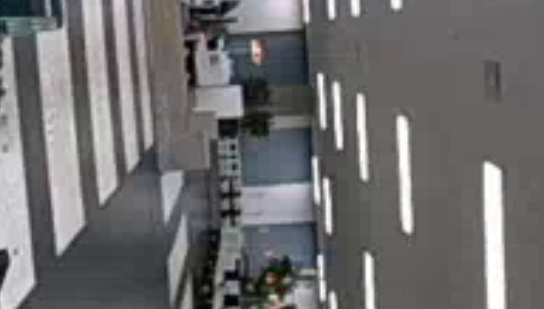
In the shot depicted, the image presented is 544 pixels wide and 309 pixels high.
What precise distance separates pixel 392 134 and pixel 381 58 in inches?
37.89

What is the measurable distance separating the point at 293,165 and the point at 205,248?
4048mm

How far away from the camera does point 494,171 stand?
4.282 m

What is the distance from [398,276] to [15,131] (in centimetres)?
569.2

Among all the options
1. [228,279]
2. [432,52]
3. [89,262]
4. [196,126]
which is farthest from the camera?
[228,279]

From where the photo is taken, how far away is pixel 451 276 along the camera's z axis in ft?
18.023

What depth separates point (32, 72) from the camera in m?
2.921

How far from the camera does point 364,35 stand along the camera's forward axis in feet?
27.429

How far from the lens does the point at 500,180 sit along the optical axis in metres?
4.221

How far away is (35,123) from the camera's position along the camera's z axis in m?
2.933

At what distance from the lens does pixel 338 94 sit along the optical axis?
1086.2 cm

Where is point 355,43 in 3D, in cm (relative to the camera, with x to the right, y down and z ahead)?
(120.6, -161.6, 890.8)

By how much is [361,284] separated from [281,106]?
5935mm

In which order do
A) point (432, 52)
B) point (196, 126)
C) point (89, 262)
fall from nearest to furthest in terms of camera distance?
point (89, 262) < point (432, 52) < point (196, 126)

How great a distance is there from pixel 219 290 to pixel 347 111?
11.386 ft

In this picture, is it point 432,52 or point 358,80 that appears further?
point 358,80

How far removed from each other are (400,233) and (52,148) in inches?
189.46

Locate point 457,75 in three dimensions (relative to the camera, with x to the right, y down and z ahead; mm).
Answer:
(1442, -628, 4853)

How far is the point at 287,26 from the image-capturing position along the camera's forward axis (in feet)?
46.638

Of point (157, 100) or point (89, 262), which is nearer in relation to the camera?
point (89, 262)

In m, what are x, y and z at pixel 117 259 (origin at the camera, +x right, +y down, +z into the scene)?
(-1.140, 0.764, 4.574)

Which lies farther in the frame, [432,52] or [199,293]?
[199,293]

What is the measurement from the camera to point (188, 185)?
9572mm
